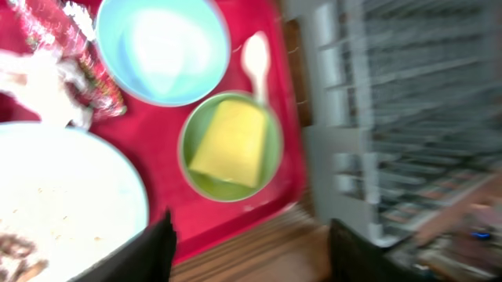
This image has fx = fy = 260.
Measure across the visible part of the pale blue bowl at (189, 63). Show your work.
True span ≈ 11.8 cm
Opposite edges: (100, 53), (229, 53)
Span in pixels = 229 − 100 = 129 px
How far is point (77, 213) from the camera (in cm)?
24.7
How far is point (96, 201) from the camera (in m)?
0.25
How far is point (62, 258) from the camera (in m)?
0.24
